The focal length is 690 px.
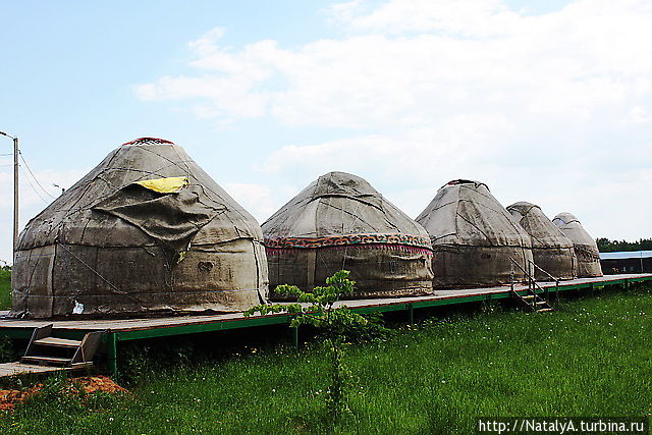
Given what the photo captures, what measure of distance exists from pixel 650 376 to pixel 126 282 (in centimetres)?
586

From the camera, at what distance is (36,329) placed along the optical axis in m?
7.10

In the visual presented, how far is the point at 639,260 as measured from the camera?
112 feet

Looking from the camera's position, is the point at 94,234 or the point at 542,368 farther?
the point at 94,234

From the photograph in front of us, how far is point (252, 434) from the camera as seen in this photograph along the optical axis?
4859mm

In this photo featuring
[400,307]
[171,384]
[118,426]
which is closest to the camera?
[118,426]

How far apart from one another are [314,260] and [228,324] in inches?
192

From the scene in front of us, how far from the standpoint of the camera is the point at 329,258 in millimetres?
12297

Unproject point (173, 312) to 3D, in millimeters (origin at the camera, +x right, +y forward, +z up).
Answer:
(-1878, 8477, -1168)

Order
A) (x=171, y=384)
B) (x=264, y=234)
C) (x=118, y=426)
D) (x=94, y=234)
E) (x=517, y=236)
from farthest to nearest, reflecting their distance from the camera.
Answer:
(x=517, y=236) → (x=264, y=234) → (x=94, y=234) → (x=171, y=384) → (x=118, y=426)

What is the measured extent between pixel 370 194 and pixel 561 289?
517 cm

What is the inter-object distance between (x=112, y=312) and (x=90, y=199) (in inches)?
63.8

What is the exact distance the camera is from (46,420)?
5.12m

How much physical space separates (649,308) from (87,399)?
36.3 feet

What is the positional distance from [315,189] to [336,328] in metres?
8.22

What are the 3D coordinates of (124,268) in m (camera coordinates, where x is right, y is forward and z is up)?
(-2.44, 8.34, -0.62)

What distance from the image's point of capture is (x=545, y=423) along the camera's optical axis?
495 centimetres

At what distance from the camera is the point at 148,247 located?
8445 mm

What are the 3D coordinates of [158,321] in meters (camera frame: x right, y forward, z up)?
(-1.86, 7.61, -1.15)

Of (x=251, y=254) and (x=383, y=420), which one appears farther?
(x=251, y=254)

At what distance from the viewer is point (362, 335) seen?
338 inches

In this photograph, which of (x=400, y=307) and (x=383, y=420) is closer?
(x=383, y=420)

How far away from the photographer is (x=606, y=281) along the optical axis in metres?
17.6
